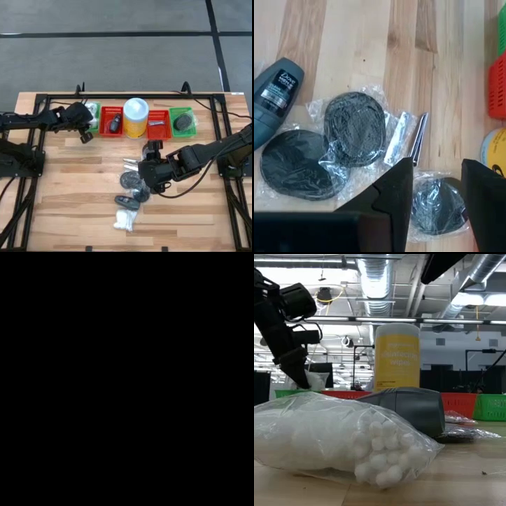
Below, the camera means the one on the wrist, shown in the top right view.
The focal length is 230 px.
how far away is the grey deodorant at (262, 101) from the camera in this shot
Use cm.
Close to 24.6 centimeters.
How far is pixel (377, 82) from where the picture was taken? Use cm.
About 32.1 centimeters from the camera.
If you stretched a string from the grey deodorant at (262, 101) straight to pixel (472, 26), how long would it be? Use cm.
About 34.2 centimeters.
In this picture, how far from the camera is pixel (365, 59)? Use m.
0.322 meters, roughly.
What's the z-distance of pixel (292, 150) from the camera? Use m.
0.276 meters from the camera.
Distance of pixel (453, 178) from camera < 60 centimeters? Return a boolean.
True
